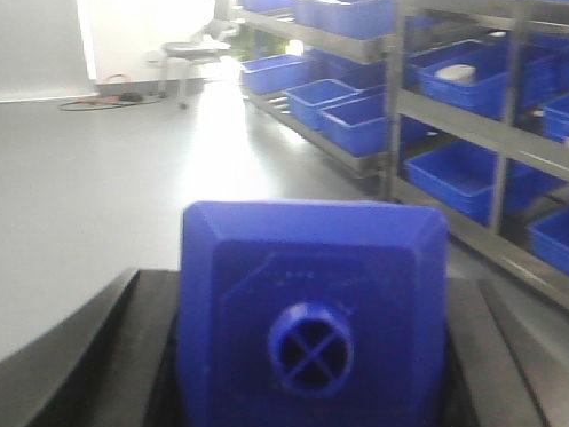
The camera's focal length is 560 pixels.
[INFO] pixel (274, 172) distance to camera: 3.0 metres
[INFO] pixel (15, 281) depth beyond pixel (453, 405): 2.0 metres
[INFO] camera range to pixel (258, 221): 0.1 metres
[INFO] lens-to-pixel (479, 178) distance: 2.3 metres
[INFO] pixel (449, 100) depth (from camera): 2.0 metres
